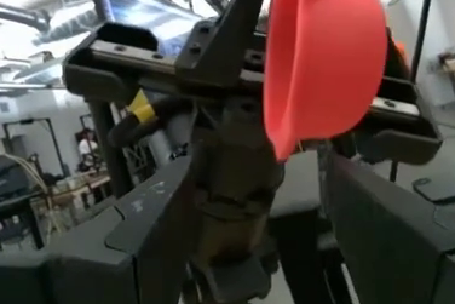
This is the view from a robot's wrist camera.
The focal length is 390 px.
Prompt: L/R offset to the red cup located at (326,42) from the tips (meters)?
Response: Best guess: 0.016 meters to the right.

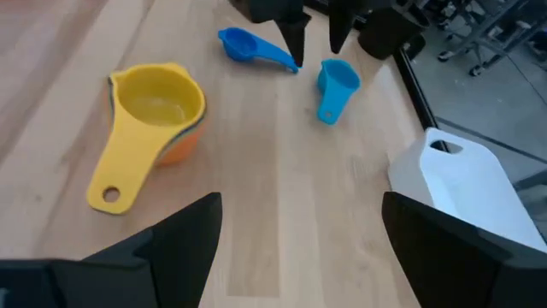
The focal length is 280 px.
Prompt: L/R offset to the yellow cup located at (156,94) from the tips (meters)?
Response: Best guess: 0.121 meters to the left.

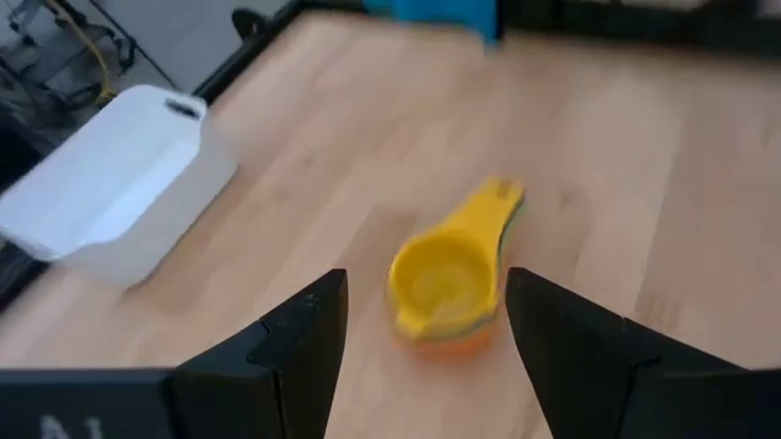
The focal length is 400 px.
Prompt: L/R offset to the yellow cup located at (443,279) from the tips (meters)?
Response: Best guess: 0.027 meters to the right.

